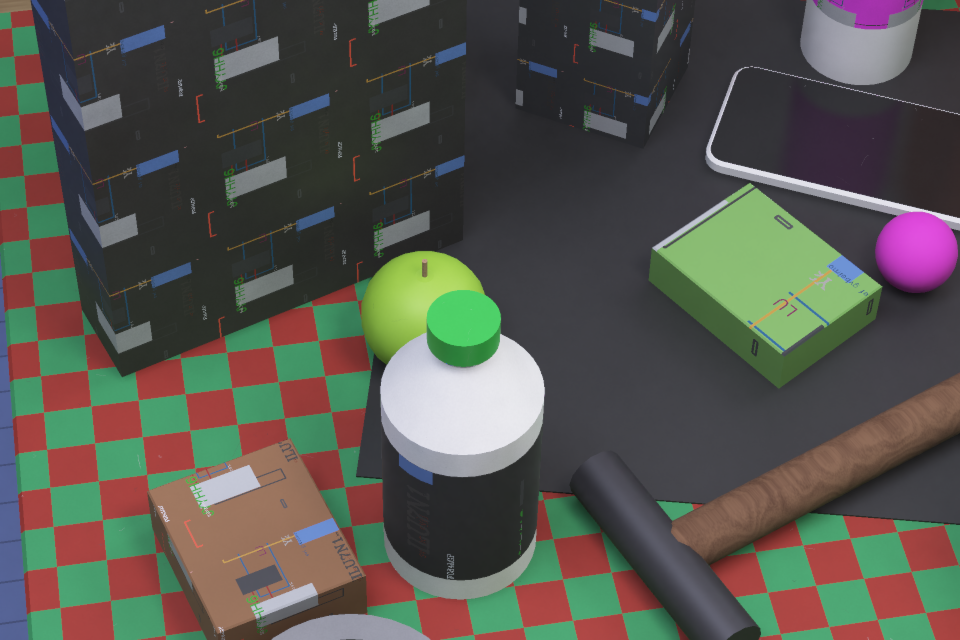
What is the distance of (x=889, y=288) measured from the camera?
1.210 meters

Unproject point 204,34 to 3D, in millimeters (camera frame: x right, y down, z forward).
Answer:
(-116, -120, 1034)

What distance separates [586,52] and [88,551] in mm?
356

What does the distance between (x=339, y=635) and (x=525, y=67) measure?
34.9cm

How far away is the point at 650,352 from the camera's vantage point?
3.875 feet

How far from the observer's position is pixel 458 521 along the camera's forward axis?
1043 mm

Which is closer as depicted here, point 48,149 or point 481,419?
point 481,419

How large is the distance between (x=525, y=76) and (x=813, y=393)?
0.759 ft

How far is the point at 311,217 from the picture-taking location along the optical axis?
1.153 m

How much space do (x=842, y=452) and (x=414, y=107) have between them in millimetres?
252

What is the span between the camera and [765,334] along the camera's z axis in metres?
1.156

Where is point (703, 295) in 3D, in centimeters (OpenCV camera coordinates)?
(10.7, -1.2, 117.7)

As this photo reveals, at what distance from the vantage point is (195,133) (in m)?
1.074

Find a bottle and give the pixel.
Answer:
(461,452)

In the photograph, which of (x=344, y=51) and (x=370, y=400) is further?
(x=370, y=400)

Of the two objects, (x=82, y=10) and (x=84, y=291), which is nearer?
(x=82, y=10)

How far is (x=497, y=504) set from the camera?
3.410 ft

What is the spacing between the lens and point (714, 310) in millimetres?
1176
